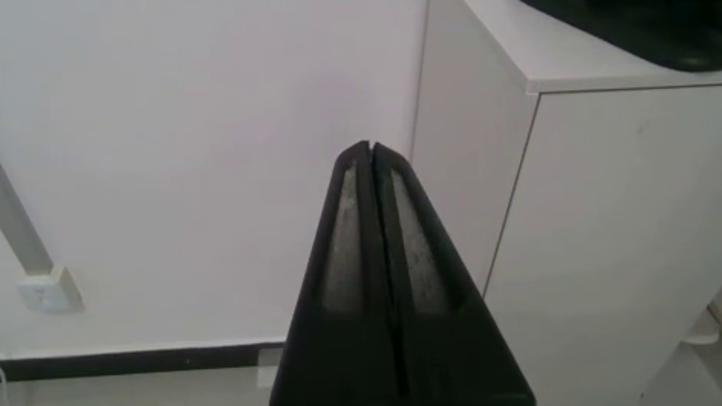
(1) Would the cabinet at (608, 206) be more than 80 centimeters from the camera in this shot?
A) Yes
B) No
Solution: B
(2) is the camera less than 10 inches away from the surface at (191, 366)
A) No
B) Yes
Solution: A
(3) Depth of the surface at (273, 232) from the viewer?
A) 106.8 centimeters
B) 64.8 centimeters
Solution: B
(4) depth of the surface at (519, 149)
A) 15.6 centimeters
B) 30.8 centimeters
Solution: B
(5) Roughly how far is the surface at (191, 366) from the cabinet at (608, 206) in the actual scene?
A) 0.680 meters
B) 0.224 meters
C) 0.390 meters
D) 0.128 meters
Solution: A
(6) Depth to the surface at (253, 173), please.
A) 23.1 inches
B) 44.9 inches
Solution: A
